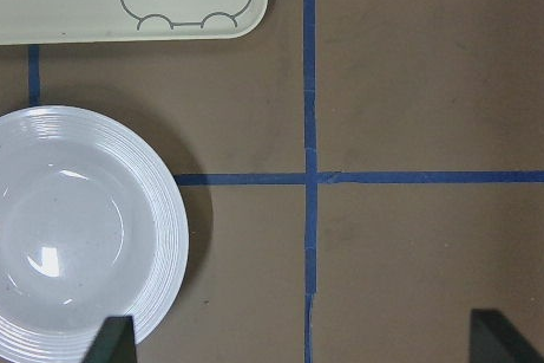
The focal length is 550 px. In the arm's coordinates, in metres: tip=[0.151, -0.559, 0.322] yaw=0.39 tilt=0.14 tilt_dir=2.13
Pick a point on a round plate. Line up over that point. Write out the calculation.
Round plate: at (58, 226)
Spot straight below the gripper: (283, 203)
Offset right in the picture: about -0.199 m
Offset up in the picture: about -0.016 m
Picture right, in the arm's axes = (cos(yaw), sin(yaw)) = (cos(0.39), sin(0.39)) = (0.925, 0.380)
Picture up, in the arm's axes = (-sin(yaw), cos(yaw)) = (-0.380, 0.925)
Move = offset right * picture right + offset up * picture up = -0.199 * (0.925, 0.380) + (-0.016) * (-0.380, 0.925) = (-0.178, -0.090) m
Target = tip + move = (0.151, -0.559) + (-0.178, -0.090) = (-0.027, -0.649) m
Length of the move = sqrt((-0.178)^2 + (-0.090)^2) = 0.199 m
Lined up before the move (within 0.02 m)? 0.199 >= 0.02, so no
